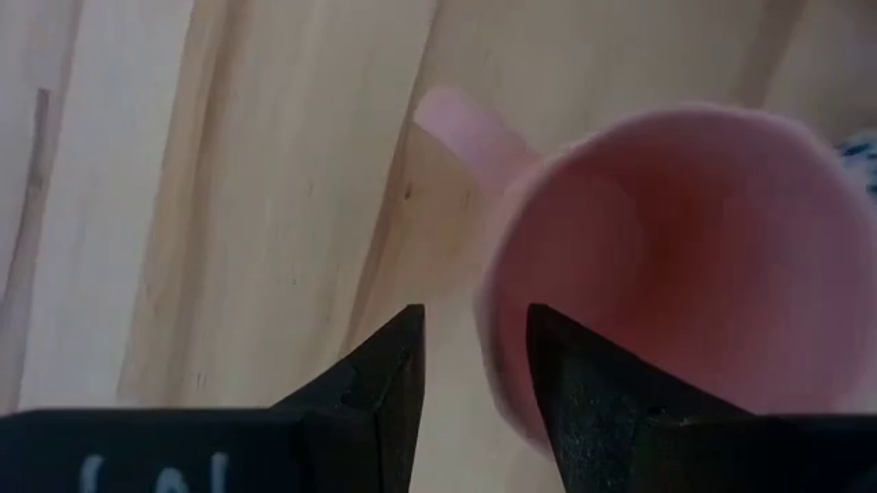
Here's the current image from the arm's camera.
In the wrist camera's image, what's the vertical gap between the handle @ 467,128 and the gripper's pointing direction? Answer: up 1.6 inches
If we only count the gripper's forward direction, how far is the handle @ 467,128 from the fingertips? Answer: 3.7 inches
